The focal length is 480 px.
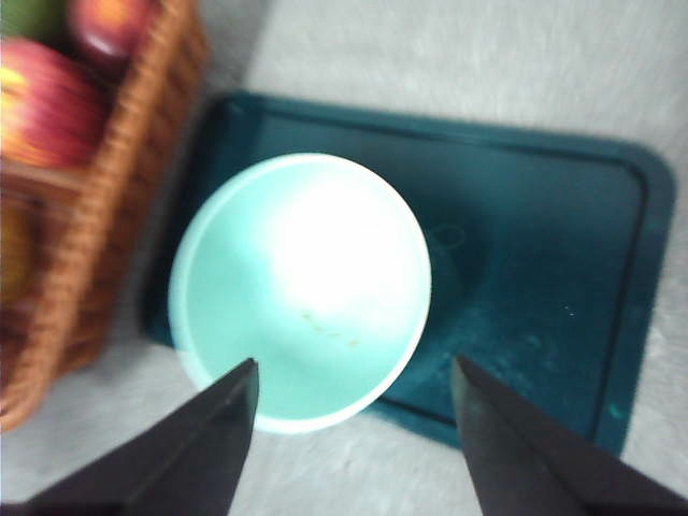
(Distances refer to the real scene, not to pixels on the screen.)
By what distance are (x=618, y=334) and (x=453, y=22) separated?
0.188 m

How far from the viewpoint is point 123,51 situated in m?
0.270

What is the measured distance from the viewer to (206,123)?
0.306m

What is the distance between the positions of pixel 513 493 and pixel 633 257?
176 millimetres

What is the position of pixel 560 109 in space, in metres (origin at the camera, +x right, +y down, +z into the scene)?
(0.106, -0.075, 0.249)

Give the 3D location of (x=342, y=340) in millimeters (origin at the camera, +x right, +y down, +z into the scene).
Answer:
(-5, 44, 253)

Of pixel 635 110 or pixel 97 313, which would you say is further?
pixel 97 313

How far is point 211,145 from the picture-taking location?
0.303 metres

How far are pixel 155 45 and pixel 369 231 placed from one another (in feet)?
0.488

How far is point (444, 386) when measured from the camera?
0.238m

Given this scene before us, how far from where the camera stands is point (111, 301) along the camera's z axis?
0.296m

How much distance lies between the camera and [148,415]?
0.285 meters

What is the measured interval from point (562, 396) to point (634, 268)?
0.067 meters

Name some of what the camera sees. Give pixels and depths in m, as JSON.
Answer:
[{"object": "dark plum", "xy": [108, 23], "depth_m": 0.264}, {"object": "mint-green bowl", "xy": [302, 289], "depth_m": 0.266}, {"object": "black rectangular plate", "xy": [560, 270], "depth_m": 0.233}, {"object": "red-and-yellow apple", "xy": [44, 108], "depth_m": 0.267}, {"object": "brown wicker basket", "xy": [108, 215], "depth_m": 0.253}]

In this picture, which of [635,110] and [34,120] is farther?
[34,120]

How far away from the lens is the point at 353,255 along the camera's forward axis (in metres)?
0.258

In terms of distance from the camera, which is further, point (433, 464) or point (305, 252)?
point (305, 252)

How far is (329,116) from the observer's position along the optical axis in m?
0.280
